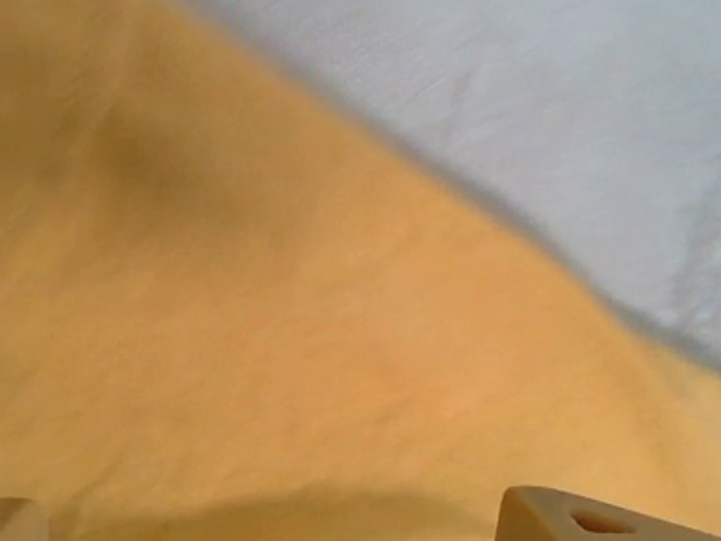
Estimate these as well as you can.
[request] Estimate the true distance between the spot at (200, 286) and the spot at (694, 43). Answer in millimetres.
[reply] 179 millimetres
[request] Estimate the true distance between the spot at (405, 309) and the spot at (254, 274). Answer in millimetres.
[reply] 40 millimetres
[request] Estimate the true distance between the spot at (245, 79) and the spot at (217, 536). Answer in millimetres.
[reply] 81 millimetres
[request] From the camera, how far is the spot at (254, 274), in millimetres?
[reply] 134 millimetres
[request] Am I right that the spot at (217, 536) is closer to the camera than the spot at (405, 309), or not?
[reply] yes
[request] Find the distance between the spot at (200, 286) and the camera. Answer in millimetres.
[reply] 128 millimetres
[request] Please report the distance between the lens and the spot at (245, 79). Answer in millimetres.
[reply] 131 millimetres
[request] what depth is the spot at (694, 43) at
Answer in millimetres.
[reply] 235 millimetres
